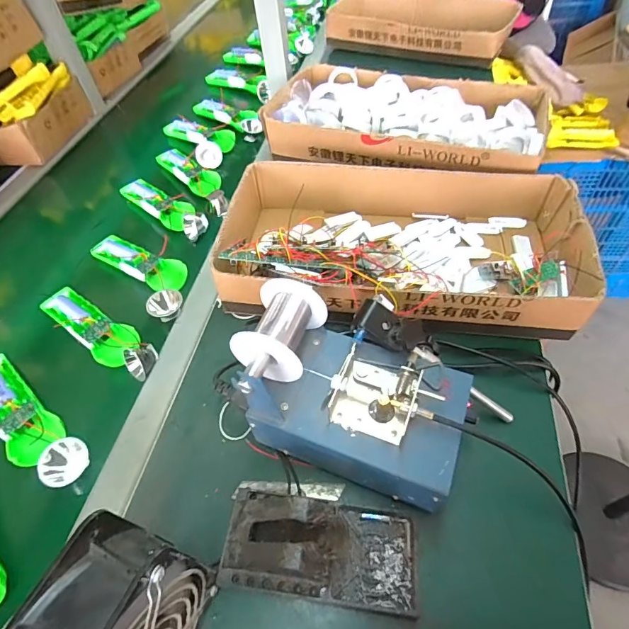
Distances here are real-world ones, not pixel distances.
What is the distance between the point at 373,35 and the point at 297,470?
104.0cm

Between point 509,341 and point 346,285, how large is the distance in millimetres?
204

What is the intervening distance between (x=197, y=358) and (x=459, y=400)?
29.6 centimetres

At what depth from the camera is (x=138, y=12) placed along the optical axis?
1.065m

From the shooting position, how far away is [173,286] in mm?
538

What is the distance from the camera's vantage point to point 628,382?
4.206 ft

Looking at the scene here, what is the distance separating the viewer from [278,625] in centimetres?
31.7

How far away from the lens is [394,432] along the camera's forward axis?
332mm

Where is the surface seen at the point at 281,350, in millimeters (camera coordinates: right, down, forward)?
(-27, 30, 335)

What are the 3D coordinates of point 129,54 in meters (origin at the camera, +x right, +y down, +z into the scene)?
(-0.465, -0.654, 1.015)

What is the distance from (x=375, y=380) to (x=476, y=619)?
198mm

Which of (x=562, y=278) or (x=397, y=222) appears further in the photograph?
(x=397, y=222)

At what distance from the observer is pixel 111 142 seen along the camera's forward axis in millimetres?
977

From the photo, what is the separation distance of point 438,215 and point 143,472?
500mm

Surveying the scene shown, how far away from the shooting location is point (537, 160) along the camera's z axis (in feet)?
1.784

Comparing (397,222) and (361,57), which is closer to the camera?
(397,222)

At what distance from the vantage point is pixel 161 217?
635 millimetres

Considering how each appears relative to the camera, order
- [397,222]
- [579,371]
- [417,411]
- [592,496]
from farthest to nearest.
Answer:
[579,371] → [592,496] → [397,222] → [417,411]

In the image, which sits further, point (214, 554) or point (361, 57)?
point (361, 57)

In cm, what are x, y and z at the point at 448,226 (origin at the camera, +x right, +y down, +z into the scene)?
(19.3, -12.7, 57.9)

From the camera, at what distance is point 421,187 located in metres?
0.569

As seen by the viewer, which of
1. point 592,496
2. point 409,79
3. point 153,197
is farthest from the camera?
point 592,496

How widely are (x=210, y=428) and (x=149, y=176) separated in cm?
91.9
